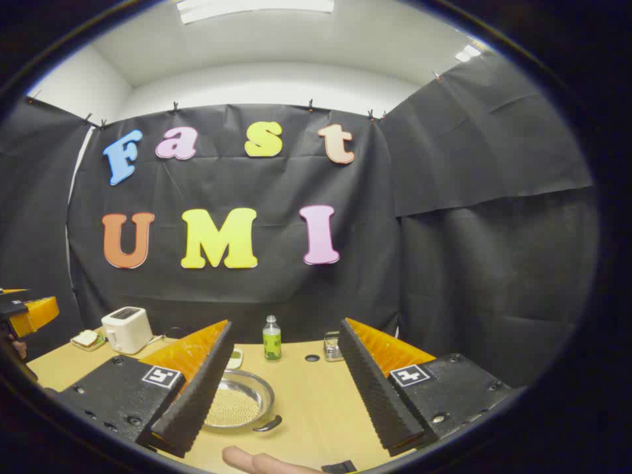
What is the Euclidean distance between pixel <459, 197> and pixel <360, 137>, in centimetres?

73.7 cm

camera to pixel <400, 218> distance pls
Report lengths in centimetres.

108.0 cm

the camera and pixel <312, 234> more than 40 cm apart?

Yes

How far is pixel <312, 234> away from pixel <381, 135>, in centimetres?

86.1 cm

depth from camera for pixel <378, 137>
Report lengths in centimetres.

116.0 cm

